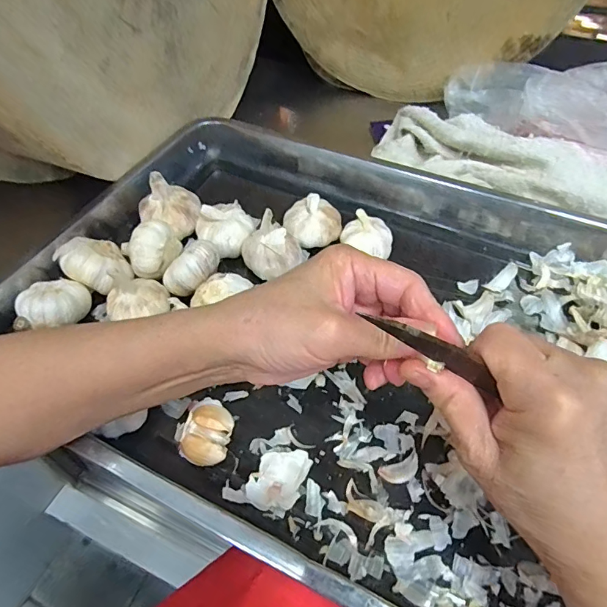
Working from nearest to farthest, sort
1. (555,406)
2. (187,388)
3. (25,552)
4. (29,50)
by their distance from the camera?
(555,406), (187,388), (29,50), (25,552)

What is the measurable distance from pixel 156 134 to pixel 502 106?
42.8cm

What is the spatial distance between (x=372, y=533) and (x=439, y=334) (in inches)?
6.26

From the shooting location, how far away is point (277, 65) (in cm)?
82.7

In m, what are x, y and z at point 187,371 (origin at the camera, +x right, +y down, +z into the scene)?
(-0.064, 0.038, 0.247)

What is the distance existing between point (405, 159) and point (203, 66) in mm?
272

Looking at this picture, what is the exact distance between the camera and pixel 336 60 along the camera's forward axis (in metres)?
0.674

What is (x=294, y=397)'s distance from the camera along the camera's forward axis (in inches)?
14.31

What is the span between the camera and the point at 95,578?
946mm

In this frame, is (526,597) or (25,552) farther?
(25,552)

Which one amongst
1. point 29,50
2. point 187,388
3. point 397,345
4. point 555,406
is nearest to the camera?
point 555,406

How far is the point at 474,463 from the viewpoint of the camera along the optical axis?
0.684 ft

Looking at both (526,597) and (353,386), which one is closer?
(526,597)

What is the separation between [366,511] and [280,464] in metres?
0.067

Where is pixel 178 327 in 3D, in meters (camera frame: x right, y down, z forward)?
(-0.067, 0.013, 0.239)

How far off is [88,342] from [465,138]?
1.464ft

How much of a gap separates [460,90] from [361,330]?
20.61 inches

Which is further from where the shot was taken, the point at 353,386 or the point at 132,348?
the point at 353,386

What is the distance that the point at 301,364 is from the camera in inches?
8.65

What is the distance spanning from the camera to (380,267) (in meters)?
0.236

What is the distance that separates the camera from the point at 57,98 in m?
0.367

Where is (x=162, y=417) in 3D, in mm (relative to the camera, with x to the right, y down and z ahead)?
(-115, 93, 367)

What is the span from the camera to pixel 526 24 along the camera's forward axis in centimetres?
53.9
